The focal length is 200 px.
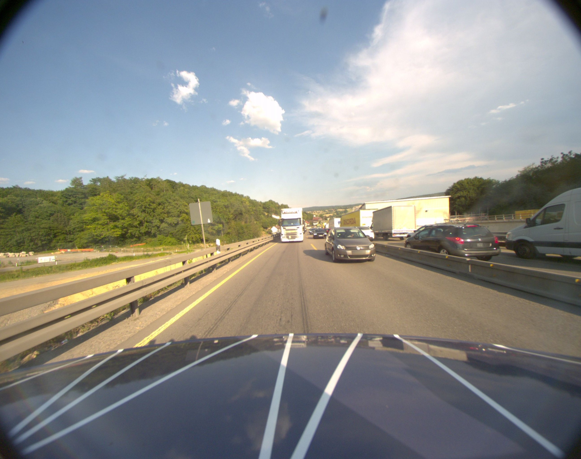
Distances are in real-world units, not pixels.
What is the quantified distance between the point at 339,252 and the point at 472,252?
4667mm

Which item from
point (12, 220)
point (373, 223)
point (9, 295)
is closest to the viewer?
point (373, 223)

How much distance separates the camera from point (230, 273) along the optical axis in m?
7.95

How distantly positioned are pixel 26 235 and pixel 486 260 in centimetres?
12925

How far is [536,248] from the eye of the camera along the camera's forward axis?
7.77m

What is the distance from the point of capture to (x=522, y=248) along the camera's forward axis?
8379mm

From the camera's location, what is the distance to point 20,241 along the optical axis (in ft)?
259

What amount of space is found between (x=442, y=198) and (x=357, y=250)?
67.8 meters

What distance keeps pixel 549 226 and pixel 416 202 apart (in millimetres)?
61787

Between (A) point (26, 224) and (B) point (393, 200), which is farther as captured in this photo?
(A) point (26, 224)

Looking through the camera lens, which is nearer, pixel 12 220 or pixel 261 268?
pixel 261 268

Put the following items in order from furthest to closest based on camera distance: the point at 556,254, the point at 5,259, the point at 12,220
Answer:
the point at 12,220 → the point at 5,259 → the point at 556,254

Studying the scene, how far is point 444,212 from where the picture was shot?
6138 centimetres

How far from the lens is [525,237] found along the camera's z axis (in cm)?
821

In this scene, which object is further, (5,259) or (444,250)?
(5,259)

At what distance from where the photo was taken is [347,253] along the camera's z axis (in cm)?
902

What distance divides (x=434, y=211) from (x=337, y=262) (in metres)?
66.5

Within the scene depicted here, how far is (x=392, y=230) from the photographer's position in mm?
19244

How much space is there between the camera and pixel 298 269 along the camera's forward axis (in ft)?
27.2

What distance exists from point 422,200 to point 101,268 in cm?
8980

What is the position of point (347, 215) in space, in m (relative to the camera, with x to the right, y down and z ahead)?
(10.08, -2.87, 36.91)

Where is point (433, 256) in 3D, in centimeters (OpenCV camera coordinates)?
(516, 91, 743)

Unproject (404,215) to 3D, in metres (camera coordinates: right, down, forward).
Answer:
(10.57, -1.47, 19.06)
